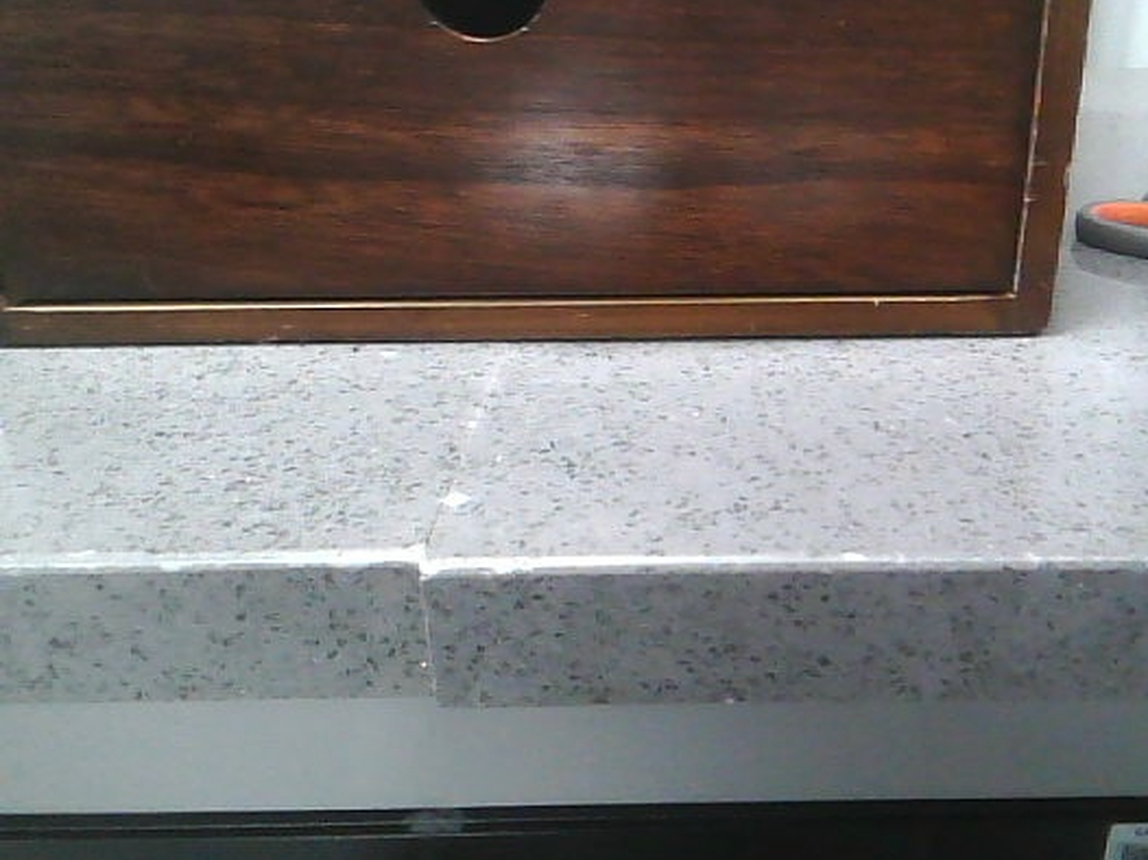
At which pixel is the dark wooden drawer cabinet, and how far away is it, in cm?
(841, 94), 31.8 cm
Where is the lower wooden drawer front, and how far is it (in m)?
(171, 136), 0.325 m
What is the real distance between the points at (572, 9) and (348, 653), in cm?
18.6
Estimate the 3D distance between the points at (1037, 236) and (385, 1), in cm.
20.7
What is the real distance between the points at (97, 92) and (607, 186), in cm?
15.3
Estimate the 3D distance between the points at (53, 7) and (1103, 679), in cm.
33.7
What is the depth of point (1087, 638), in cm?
24.4
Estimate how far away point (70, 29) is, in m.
0.313
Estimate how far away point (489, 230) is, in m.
0.334
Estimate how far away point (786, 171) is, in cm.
32.7
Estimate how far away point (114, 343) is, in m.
0.348
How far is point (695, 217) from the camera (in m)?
0.334
